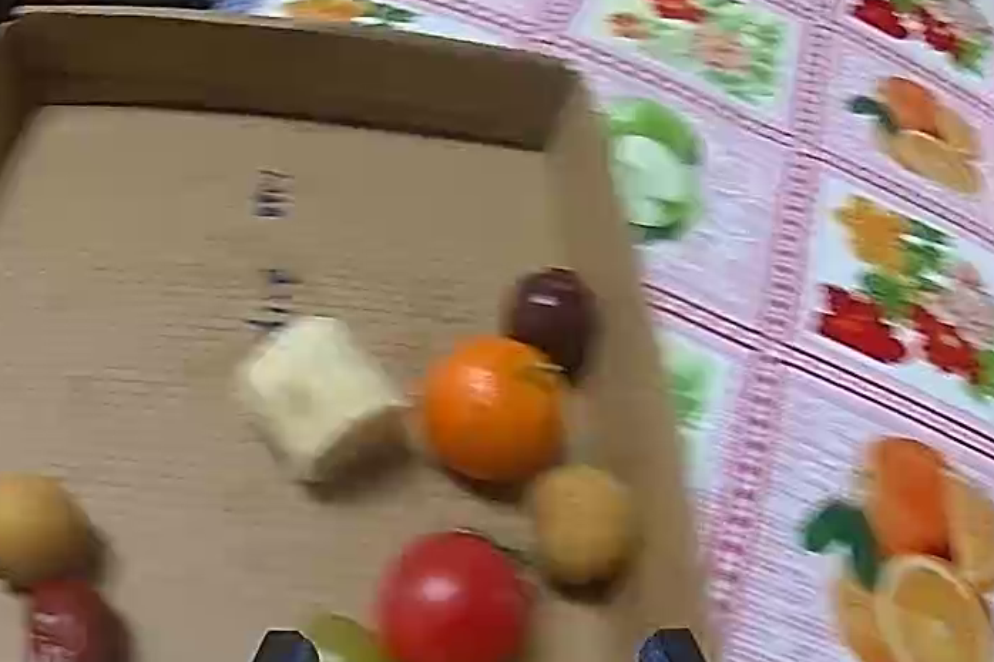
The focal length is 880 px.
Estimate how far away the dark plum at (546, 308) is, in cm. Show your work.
Physical size: about 2.7 cm
Edges: (515, 286), (592, 342)
Size in the image = sqrt((592 - 515)^2 + (342 - 286)^2) = 95 px
Distance = focal length * physical size / size in the image = 880 * 2.7 / 95 = 25.0 cm
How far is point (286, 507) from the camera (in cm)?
21.2
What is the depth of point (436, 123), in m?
0.300
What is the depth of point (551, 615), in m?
0.211
